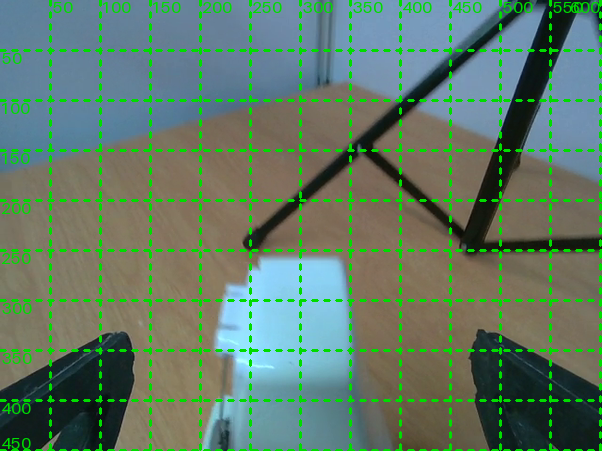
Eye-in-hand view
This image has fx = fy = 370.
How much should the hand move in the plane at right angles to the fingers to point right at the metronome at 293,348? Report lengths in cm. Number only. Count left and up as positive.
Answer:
0.2, 1.0
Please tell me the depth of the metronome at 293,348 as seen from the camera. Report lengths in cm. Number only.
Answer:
8.3
